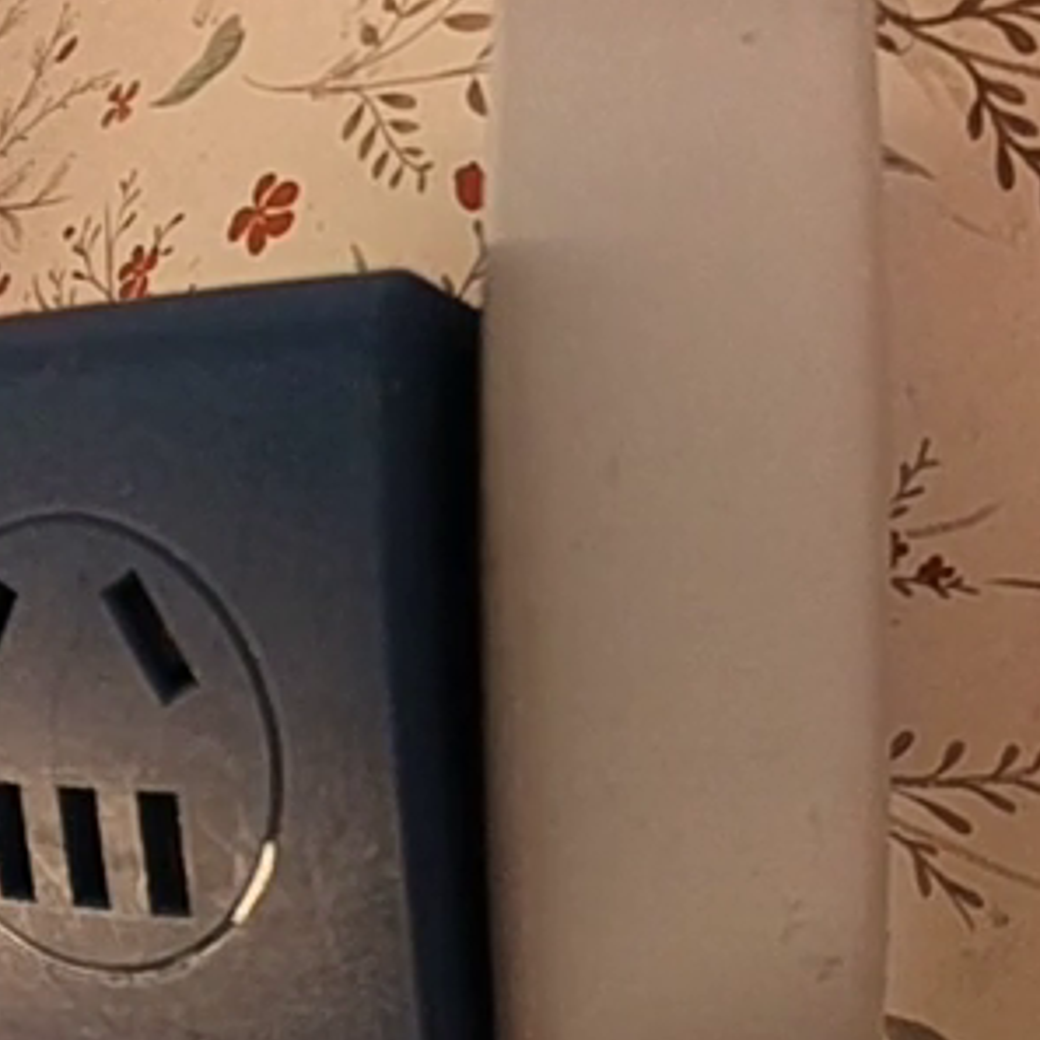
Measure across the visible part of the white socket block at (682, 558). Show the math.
Actual size: about 2.5 cm
Endpoints: (488, 560), (880, 557)
Size in the image = sqrt((880 - 488)^2 + (560 - 557)^2) = 392 px
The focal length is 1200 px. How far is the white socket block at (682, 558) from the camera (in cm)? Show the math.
Depth = focal length * actual size / size in the image = 1200 * 2.5 / 392 = 7.7 cm
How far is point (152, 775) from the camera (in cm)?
6.8
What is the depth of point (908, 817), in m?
0.143
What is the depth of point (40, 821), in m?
0.069
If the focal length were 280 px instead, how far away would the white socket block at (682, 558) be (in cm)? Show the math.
Depth = focal length * actual size / size in the image = 280 * 2.5 / 392 = 1.8 cm
